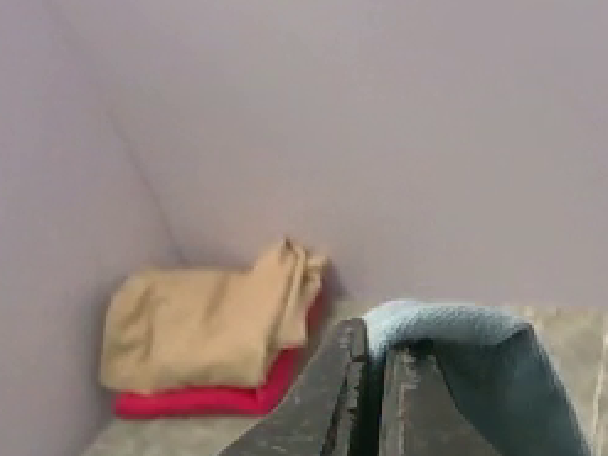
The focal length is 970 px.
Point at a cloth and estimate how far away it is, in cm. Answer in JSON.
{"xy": [185, 326], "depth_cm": 112.0}
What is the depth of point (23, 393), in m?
1.074
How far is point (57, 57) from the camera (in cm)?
112.8
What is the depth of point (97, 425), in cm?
116.1
